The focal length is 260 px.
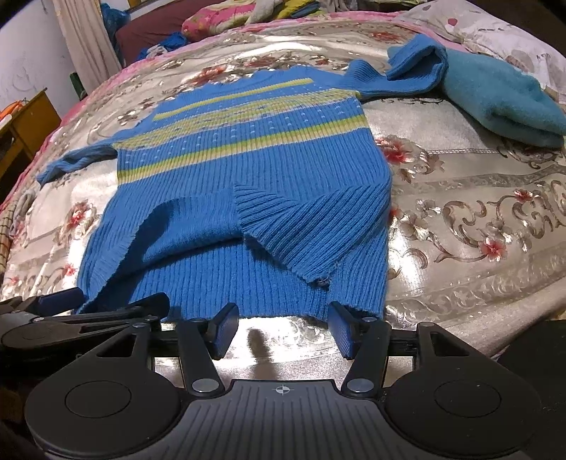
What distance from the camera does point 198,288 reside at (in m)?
0.197

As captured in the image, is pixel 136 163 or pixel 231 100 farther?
pixel 231 100

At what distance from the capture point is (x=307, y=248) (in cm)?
18.0

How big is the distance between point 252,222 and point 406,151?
186mm

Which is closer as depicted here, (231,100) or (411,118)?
(411,118)

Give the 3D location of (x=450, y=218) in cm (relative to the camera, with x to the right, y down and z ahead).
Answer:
(14.7, -2.2, 19.9)

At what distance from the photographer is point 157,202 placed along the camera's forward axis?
25.8cm

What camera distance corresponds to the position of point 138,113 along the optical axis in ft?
1.491

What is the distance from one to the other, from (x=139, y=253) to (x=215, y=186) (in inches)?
3.96

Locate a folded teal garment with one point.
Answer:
(502,103)

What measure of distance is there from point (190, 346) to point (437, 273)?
0.178 meters

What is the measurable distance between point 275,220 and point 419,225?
121 millimetres

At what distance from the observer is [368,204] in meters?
0.189

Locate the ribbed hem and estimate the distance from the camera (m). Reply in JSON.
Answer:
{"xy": [307, 233], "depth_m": 0.182}

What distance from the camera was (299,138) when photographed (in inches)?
10.93

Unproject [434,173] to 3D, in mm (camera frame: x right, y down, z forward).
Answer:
(153, -72, 231)

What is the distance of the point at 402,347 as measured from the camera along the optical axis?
0.260ft

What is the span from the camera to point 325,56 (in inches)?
18.56

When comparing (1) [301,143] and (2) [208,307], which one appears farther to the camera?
(1) [301,143]
